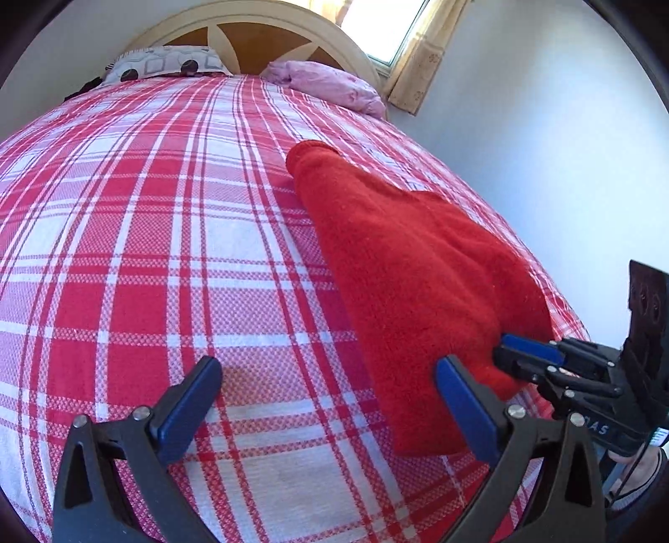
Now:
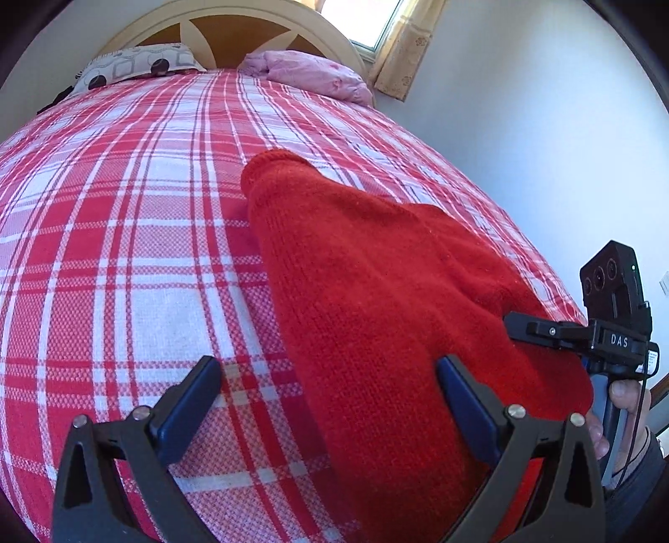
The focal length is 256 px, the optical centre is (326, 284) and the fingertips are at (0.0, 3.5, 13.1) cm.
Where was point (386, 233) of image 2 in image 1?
[396, 204]
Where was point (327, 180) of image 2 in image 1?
[352, 165]
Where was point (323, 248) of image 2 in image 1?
[353, 205]
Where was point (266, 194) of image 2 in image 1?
[309, 168]
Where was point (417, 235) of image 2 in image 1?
[417, 209]
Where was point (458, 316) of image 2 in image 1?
[450, 261]
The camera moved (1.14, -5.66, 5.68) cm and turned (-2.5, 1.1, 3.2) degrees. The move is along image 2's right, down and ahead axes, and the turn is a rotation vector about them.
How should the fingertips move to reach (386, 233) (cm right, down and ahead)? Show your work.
Match in image 1: (396, 204)
Lens distortion: too large to triangulate
Depth ~ 17.6 cm
Right of the camera ~ 4.3 cm
Down from the camera ~ -3.6 cm
From the fingertips = (right, down, depth) - fingertips = (4.3, -3.6, 17.6) - (0.0, 3.5, 13.1) = (4.3, -7.1, 4.5) cm
Is that point where the fingertips would close? no
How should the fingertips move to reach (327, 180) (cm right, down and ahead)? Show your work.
Match in image 1: (352, 165)
Lens distortion: too large to triangulate
Depth ~ 17.2 cm
Right of the camera ~ 0.1 cm
Down from the camera ~ -7.4 cm
From the fingertips = (right, down, depth) - fingertips = (0.1, -7.4, 17.2) - (0.0, 3.5, 13.1) = (0.1, -10.9, 4.1) cm
Is that point where the fingertips would close? no
